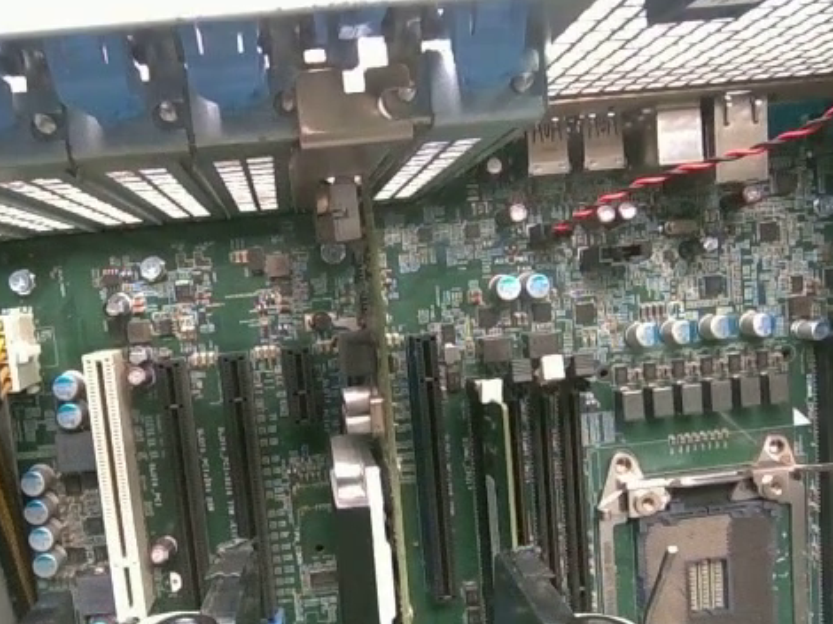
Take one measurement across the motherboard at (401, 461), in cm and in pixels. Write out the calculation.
Real span ≈ 27.4 cm
Edges: (26, 518), (818, 399)
Span in pixels = √((818 − 26)² + (518 − 399)²) = 801 px
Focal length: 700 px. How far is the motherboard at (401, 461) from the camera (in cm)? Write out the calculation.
Depth = focal length × real span ÷ span in pixels = 700 × 27.4 ÷ 801 = 23.9 cm
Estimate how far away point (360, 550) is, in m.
0.166
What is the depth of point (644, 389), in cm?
23.7
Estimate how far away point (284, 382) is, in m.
0.231
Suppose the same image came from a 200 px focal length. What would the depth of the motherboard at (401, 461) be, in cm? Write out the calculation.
Depth = focal length × real span ÷ span in pixels = 200 × 27.4 ÷ 801 = 6.8 cm
